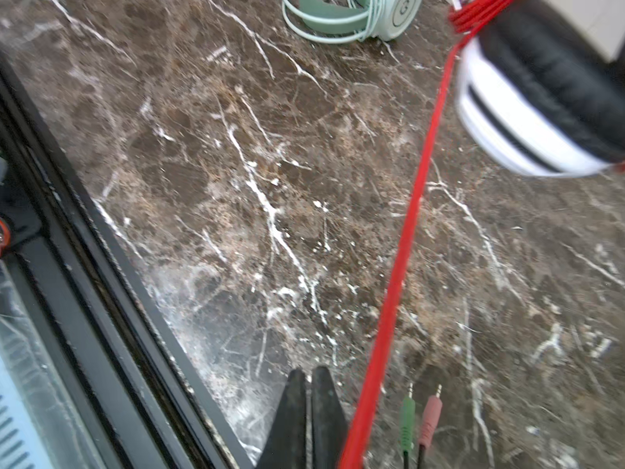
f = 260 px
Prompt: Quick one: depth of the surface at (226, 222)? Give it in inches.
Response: 12.7 inches

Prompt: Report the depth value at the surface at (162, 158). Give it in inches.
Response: 13.2 inches

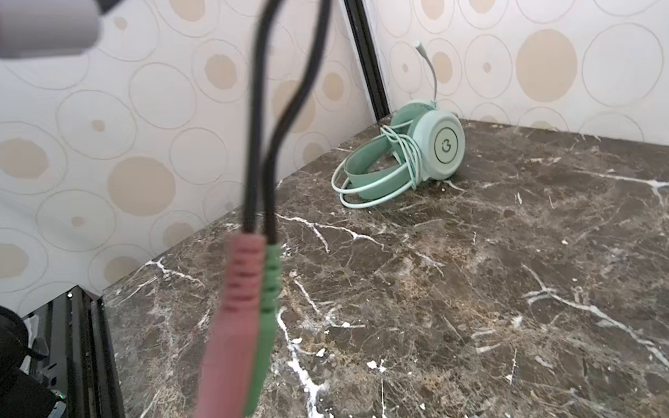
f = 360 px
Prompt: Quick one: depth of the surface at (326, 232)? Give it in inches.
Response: 22.2 inches

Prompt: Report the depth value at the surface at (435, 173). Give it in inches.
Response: 21.1 inches

